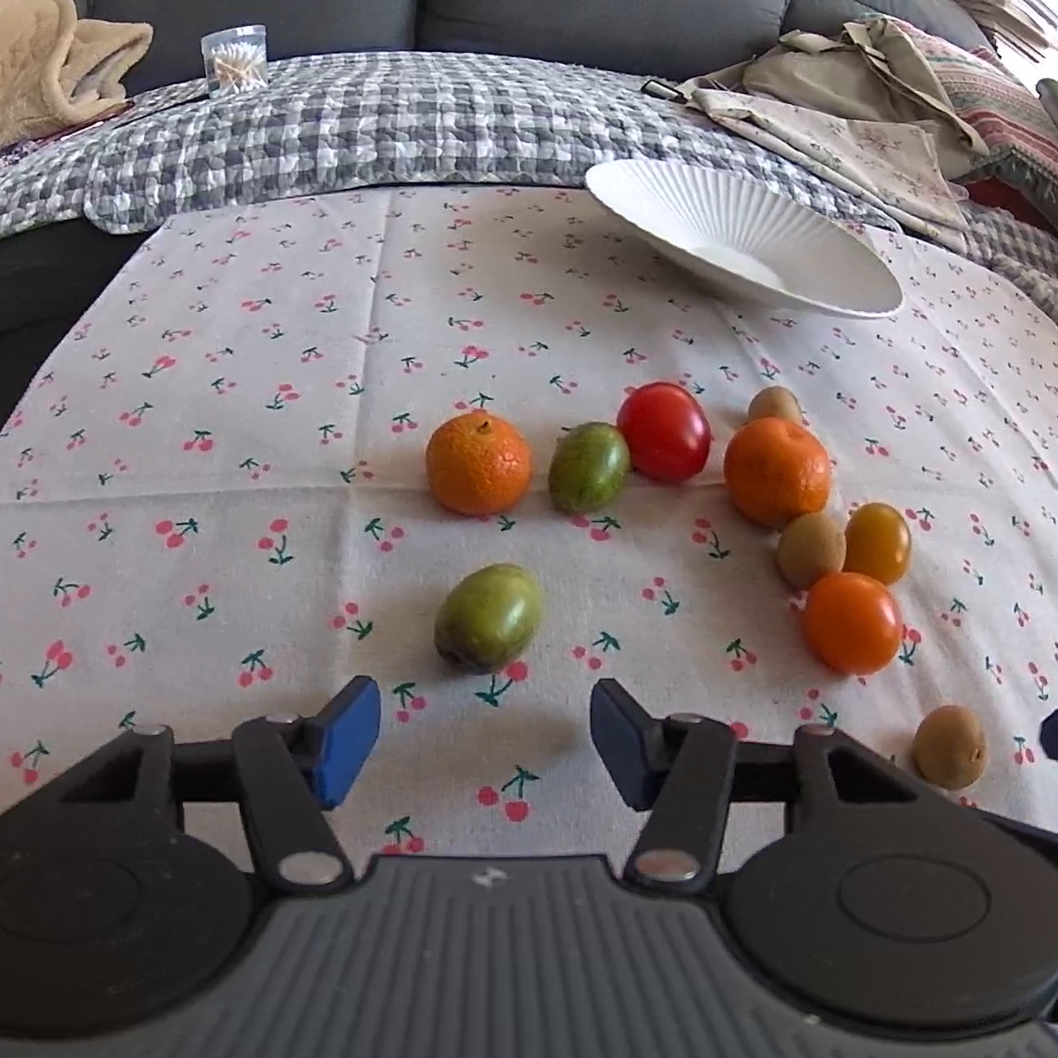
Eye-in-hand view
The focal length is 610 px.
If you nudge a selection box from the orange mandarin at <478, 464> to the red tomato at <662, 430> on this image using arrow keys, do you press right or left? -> right
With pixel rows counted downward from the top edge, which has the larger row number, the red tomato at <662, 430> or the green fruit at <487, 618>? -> the green fruit
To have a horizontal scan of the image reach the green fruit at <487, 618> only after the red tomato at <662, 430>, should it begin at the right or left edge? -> right
